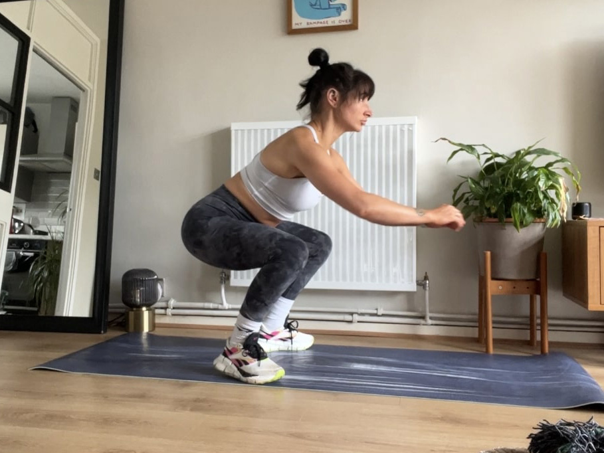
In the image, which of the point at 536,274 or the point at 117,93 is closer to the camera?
the point at 536,274

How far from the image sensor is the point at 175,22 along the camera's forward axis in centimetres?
279

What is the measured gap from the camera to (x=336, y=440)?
1250mm

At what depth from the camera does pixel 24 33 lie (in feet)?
9.14

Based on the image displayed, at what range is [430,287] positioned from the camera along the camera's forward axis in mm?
2534

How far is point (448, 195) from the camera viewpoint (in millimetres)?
2505

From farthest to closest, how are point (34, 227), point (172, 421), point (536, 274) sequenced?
1. point (34, 227)
2. point (536, 274)
3. point (172, 421)

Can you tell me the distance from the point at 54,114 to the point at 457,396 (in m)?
2.21

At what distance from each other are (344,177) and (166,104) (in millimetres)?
1438

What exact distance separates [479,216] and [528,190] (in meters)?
0.21

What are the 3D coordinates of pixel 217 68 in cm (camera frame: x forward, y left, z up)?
(274, 41, 77)

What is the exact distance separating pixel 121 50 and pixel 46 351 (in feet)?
4.94

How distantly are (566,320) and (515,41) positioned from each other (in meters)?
1.20

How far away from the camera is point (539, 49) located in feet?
8.06

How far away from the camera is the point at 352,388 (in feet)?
5.42

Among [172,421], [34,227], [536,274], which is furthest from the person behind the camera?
[34,227]

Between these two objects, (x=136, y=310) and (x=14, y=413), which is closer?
(x=14, y=413)

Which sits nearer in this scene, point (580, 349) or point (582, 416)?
point (582, 416)

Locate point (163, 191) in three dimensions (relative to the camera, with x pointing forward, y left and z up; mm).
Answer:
(2761, 683, 172)

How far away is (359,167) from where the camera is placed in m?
2.49

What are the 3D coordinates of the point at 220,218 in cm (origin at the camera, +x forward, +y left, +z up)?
(179, 26, 2)

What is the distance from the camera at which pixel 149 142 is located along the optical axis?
110 inches

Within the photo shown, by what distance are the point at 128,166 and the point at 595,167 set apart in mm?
2121
